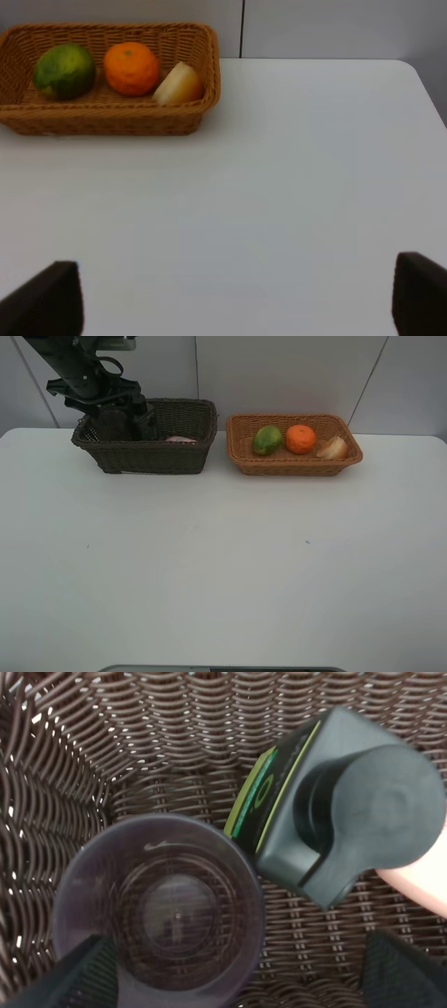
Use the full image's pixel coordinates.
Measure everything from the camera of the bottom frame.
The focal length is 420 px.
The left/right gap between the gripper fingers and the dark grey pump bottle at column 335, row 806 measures 24 millimetres to the right.
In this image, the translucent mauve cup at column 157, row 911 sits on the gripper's left.
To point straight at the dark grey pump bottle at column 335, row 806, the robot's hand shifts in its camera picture up.
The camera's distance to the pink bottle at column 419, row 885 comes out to 204 millimetres.
